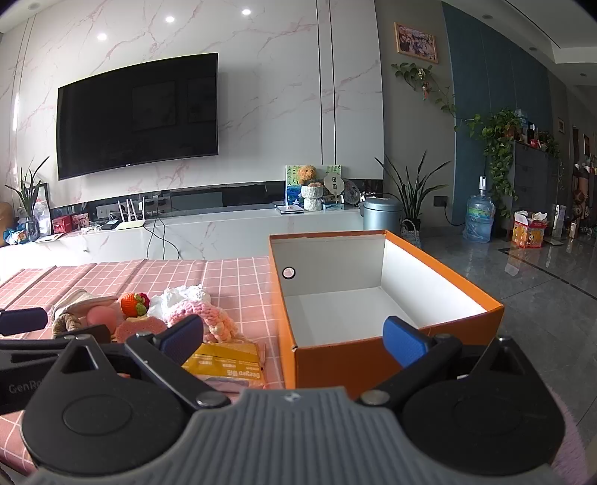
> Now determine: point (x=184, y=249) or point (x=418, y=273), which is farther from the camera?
It would be point (x=184, y=249).
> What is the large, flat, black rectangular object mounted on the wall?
It is a television.
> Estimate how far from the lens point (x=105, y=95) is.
The depth is 1.33 m.
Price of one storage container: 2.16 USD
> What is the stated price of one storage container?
2.16 USD
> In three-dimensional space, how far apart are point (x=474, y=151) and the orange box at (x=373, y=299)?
It comes to 2.44 m.
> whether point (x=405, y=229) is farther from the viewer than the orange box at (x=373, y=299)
yes
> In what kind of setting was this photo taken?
The photo was taken indoors, in what appears to be a living room of a home.
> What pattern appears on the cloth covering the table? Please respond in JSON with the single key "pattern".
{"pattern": "checked"}
